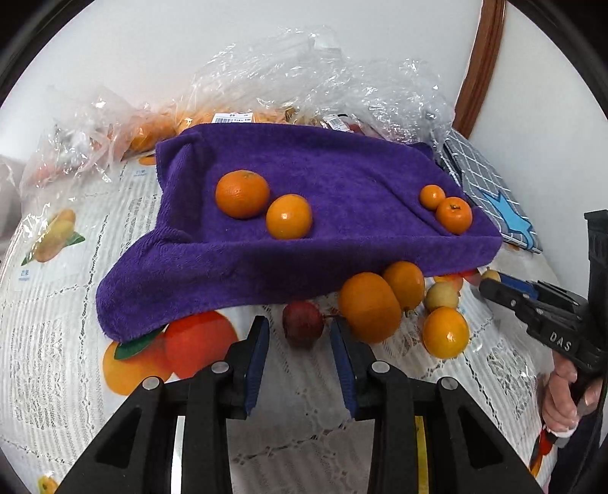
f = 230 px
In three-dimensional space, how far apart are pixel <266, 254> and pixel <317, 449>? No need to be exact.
Roughly 10 cm
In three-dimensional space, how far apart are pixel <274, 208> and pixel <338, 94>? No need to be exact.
Roughly 30 cm
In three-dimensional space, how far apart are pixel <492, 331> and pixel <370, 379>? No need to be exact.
Roughly 17 cm
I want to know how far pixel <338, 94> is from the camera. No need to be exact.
Roughly 31 cm
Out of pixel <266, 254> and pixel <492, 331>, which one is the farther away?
Pixel <492, 331>
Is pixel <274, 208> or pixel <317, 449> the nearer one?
Pixel <317, 449>
